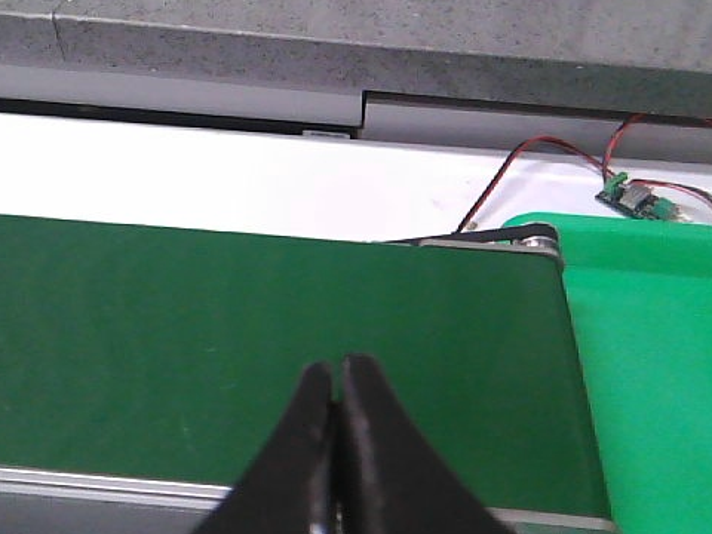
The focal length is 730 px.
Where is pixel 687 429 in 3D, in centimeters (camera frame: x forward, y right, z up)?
(41.3, 18.0, -8.7)

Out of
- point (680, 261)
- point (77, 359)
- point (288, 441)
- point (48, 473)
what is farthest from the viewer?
point (680, 261)

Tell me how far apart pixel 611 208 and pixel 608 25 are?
5.45 inches

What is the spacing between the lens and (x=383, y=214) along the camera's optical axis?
1.728 ft

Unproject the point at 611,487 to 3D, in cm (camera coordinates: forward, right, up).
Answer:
(38.7, 13.0, -11.1)

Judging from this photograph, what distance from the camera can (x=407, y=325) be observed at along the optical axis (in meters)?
0.369

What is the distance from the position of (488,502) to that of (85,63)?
0.422 metres

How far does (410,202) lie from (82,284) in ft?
0.821

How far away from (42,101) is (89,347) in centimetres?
32.4

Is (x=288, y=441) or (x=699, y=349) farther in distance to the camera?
(x=699, y=349)

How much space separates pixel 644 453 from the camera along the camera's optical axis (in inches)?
15.81

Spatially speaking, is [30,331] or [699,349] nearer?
[30,331]

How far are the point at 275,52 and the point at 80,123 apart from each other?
178 millimetres

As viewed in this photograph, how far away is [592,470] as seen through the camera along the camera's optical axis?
1.053ft

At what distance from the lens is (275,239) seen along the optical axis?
40.3 cm

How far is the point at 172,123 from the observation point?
0.590 m

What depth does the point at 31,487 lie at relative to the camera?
30.7 centimetres

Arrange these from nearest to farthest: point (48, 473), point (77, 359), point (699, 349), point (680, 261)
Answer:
point (48, 473)
point (77, 359)
point (699, 349)
point (680, 261)

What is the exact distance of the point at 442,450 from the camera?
0.323 m

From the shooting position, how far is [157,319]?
361mm

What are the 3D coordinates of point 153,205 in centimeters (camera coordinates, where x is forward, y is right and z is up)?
(51.9, -14.5, 4.4)

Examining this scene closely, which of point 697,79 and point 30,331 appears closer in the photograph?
point 30,331

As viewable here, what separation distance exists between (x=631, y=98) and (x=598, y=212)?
8.5 centimetres
